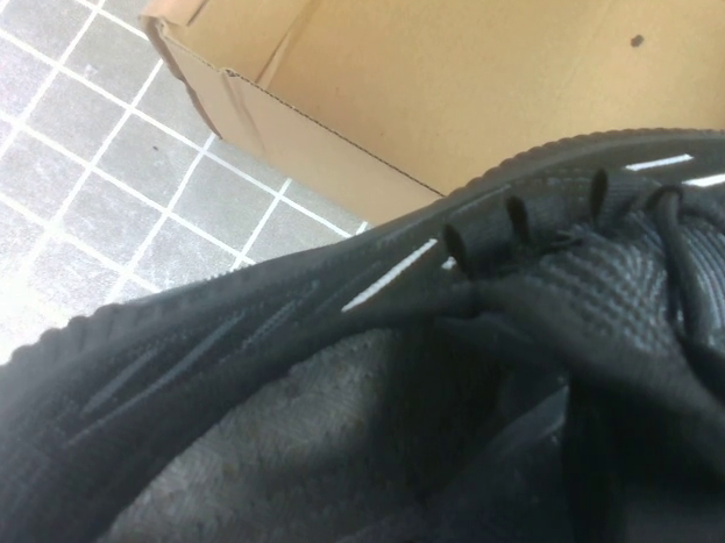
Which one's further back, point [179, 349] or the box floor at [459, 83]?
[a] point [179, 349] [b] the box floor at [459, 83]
[b] the box floor at [459, 83]
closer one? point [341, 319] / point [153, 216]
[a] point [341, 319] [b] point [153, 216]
[a] point [341, 319]
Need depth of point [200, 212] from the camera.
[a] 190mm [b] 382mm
[b] 382mm
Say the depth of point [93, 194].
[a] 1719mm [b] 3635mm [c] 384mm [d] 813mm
[c] 384mm
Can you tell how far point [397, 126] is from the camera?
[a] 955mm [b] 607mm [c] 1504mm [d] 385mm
[d] 385mm
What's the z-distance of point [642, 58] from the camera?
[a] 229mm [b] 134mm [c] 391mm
[c] 391mm
